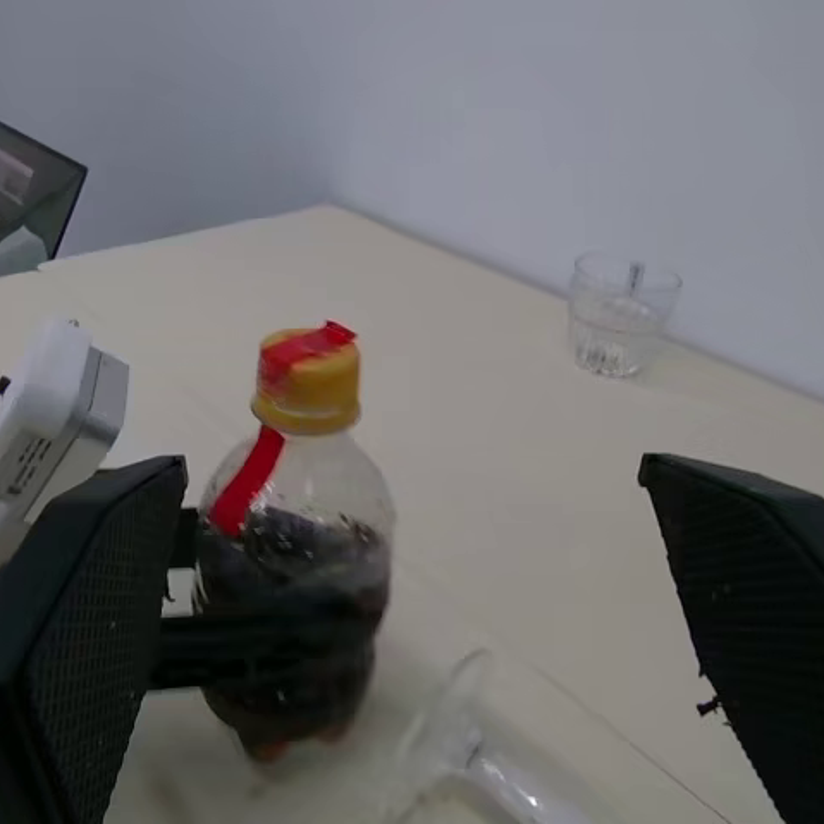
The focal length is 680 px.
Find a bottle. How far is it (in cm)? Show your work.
Position in the image: (298, 518)
Opposite edges: (201, 533), (390, 548)
Size in pixels = √((390 − 201)² + (548 − 533)²) = 190 px
True size ≈ 5.9 cm
Distance = focal length × true size / size in pixels = 680 × 5.9 / 190 = 21.1 cm
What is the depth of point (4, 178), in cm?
91.4
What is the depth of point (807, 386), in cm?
51.9
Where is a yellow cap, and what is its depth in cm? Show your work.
Position in the image: (307, 393)
Opposite edges: (303, 330), (306, 435)
Size in pixels = √((306 − 303)² + (435 − 330)²) = 105 px
True size ≈ 2.9 cm
Distance = focal length × true size / size in pixels = 680 × 2.9 / 105 = 18.8 cm
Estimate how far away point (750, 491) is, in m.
0.078
